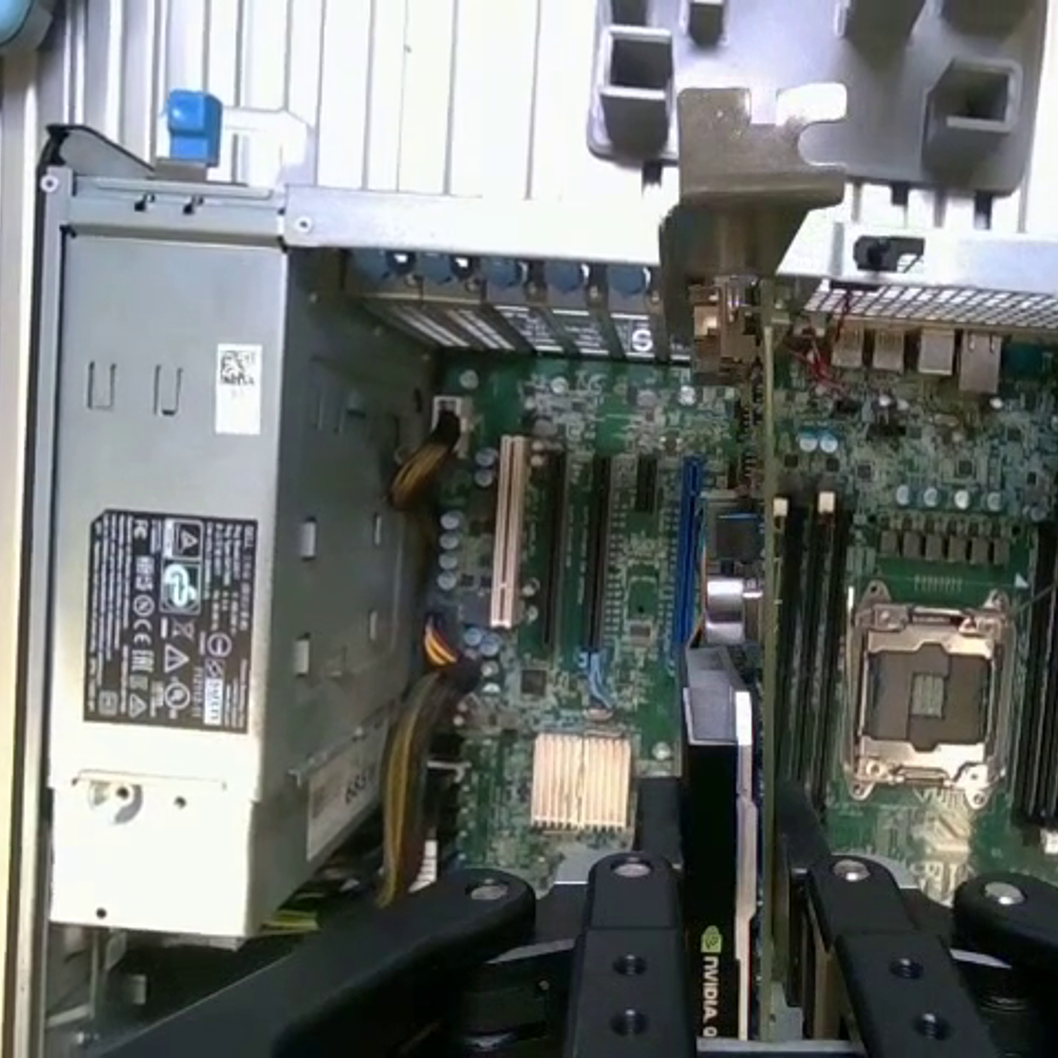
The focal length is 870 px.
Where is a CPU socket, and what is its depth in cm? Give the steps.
Position in the image: (931, 688)
Edges: (922, 782), (932, 606)
Size in the image = √((932 − 922)² + (782 − 606)²) = 176 px
Physical size ≈ 8.2 cm
Distance = focal length × physical size ÷ size in the image = 870 × 8.2 ÷ 176 = 40.5 cm
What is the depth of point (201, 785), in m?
0.262
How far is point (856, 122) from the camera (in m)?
0.400
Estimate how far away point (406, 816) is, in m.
0.328
